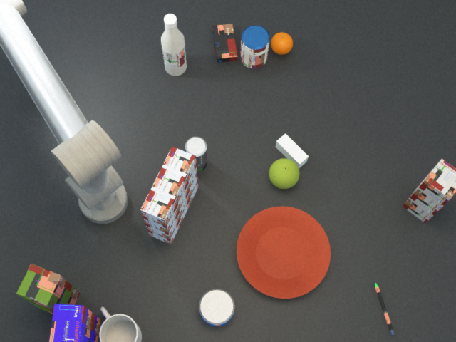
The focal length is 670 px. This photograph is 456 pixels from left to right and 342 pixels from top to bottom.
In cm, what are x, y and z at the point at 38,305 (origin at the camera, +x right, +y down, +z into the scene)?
(-42.6, 30.1, 150.4)

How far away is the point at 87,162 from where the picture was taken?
1264 mm

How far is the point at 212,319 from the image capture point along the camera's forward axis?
1572 mm

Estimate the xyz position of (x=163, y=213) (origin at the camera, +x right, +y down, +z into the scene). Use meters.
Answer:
(-0.142, 0.093, 1.472)

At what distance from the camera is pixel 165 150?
1759mm

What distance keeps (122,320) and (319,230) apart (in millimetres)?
527

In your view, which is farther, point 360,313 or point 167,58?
point 167,58

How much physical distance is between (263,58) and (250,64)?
40 mm

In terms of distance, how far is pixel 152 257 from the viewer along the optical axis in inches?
65.27

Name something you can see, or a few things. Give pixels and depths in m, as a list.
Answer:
- bottle (173, 47): 1.702 m

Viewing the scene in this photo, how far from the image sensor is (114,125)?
1782 millimetres

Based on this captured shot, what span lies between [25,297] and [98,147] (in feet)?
1.29

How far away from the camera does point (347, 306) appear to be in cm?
162.2

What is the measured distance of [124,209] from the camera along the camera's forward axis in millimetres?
1682

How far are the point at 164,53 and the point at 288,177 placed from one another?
0.46m

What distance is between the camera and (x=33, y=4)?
1911mm

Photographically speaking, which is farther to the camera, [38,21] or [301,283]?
[38,21]

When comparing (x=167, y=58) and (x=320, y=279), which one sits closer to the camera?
(x=320, y=279)
